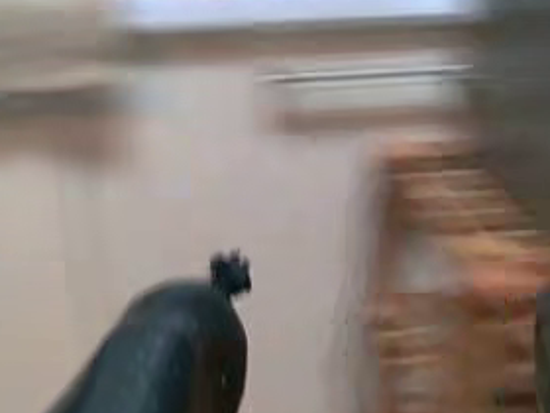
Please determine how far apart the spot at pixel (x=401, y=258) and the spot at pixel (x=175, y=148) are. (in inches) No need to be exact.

10

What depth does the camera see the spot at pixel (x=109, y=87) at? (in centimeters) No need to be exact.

72

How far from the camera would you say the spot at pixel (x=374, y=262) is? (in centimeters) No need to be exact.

83

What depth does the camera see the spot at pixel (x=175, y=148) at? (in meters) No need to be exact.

0.75

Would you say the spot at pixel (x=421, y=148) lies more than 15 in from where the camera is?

yes

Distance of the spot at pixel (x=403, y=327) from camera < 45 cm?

no

